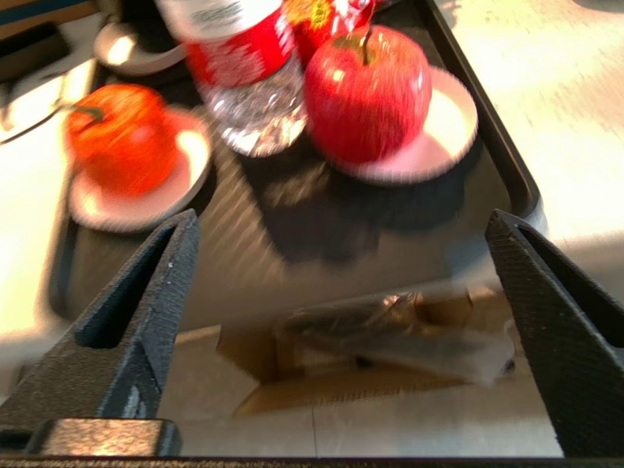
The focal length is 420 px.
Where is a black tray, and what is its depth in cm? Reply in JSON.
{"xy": [318, 239], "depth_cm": 26.1}
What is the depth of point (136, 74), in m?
0.39
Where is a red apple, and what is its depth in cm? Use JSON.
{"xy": [368, 90], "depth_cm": 23.1}
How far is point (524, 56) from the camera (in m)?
0.31
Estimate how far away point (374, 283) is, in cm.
24.1
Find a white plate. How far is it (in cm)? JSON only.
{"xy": [104, 212], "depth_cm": 29.3}
